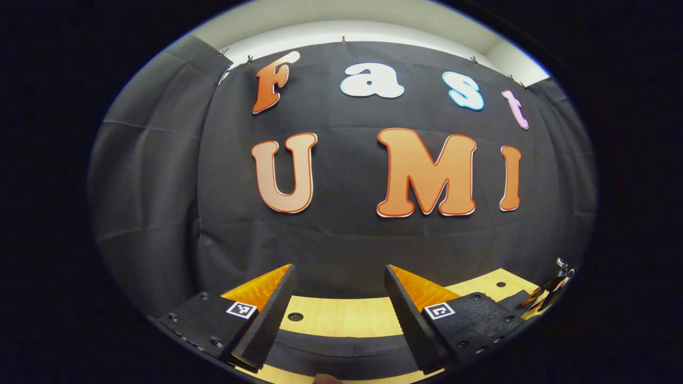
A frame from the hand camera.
How far back from the lens is the spot at [442, 107]? A rough figure will do.
6 inches
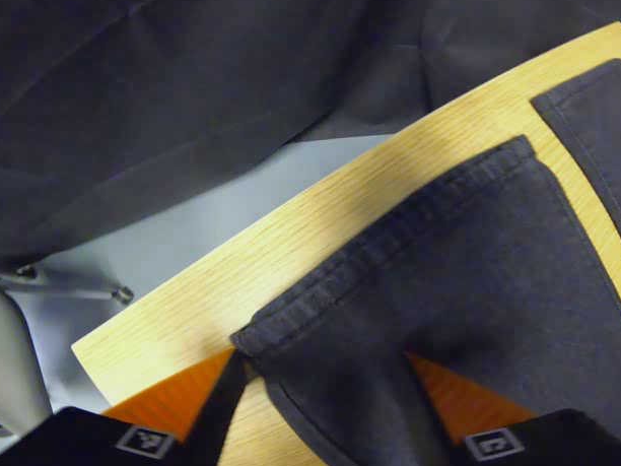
How far back from the lens is the hemmed cuff seen at [370, 261]? A rough figure will do.
6 inches
